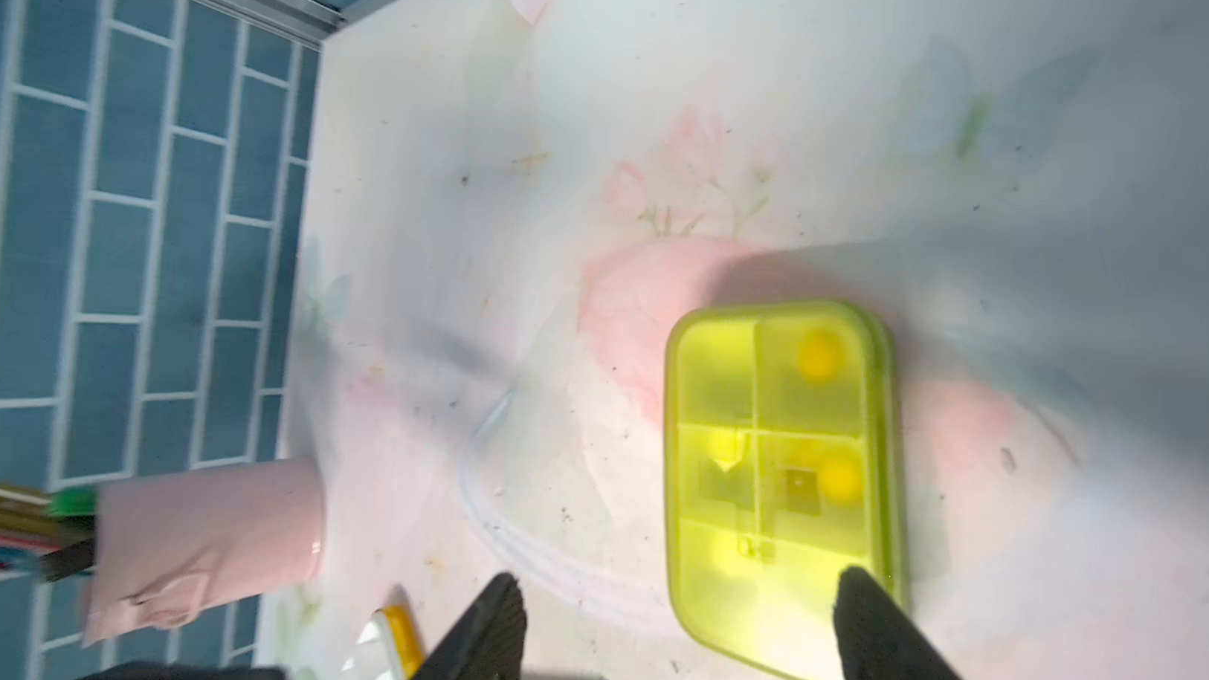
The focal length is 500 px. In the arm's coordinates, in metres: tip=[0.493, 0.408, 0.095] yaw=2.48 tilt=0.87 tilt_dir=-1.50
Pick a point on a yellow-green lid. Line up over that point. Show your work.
Yellow-green lid: at (780, 407)
Going straight down, the gripper lands at: (794, 524)
Offset right in the picture ≈ -0.003 m
Offset up in the picture ≈ 0.030 m
Picture right, in the arm's axes = (cos(yaw), sin(yaw)) = (cos(2.48), sin(2.48)) = (-0.789, 0.614)
Picture up, in the arm's axes = (-sin(yaw), cos(yaw)) = (-0.614, -0.789)
Move = offset right × picture right + offset up × picture up = -0.003 × (-0.789, 0.614) + 0.030 × (-0.614, -0.789) = (-0.016, -0.026) m
New position = tip + move = (0.493, 0.408) + (-0.016, -0.026) = (0.477, 0.382) m
Length of the move = √((-0.016)² + (-0.026)²) = 0.031 m
Lined up already (within 0.02 m)? 0.031 ≥ 0.02, so no
